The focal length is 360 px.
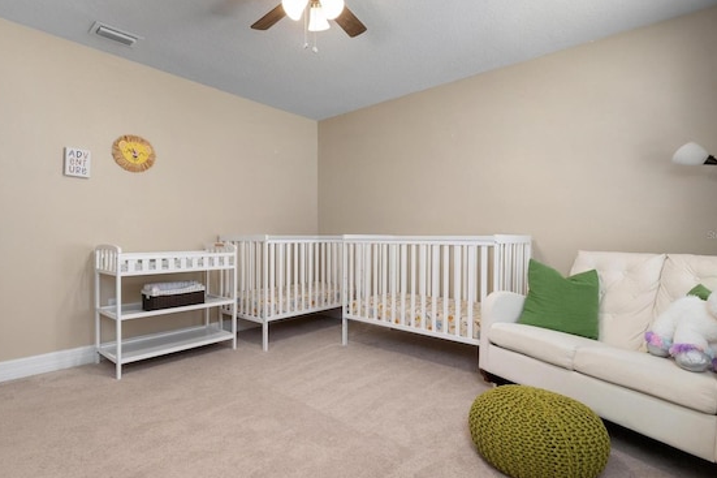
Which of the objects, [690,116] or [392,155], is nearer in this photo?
[690,116]

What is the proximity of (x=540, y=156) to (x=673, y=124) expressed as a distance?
0.77 metres

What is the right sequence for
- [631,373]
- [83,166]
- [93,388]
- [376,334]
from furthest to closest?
[376,334] → [83,166] → [93,388] → [631,373]

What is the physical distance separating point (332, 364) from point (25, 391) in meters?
1.97

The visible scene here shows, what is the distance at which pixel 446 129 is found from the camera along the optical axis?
3.43 m

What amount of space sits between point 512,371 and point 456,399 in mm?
368

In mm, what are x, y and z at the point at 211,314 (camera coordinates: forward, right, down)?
(3443, -1430, 729)

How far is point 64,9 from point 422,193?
120 inches

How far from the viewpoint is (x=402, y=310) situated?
2.87 meters

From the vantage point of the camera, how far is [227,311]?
128 inches

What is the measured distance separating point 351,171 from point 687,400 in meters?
3.31

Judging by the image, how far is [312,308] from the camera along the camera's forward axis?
11.1 ft

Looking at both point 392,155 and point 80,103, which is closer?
point 80,103

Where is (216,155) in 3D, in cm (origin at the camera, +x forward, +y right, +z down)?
(347, -140, -82)

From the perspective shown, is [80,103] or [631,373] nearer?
[631,373]

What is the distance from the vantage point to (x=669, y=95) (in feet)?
8.04

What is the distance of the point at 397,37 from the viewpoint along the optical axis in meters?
2.55

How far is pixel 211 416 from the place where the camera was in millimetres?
1922

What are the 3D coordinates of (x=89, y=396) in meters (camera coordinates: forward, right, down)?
(2.10, -1.62, 0.95)

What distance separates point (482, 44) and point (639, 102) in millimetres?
1111

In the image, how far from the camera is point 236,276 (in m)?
3.09

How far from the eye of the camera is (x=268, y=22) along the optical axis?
2.01 m

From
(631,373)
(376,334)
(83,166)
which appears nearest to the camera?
(631,373)
